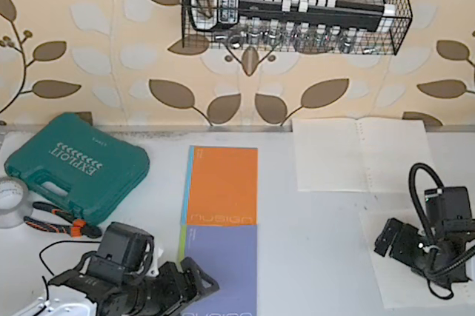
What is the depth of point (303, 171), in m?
1.16
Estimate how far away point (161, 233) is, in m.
1.05
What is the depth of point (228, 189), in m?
1.12
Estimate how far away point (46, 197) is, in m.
1.08
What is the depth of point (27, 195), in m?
1.08
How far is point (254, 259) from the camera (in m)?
1.00
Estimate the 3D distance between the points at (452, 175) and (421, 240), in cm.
33.3
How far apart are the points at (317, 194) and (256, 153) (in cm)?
16.7
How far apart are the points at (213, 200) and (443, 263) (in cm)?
48.3
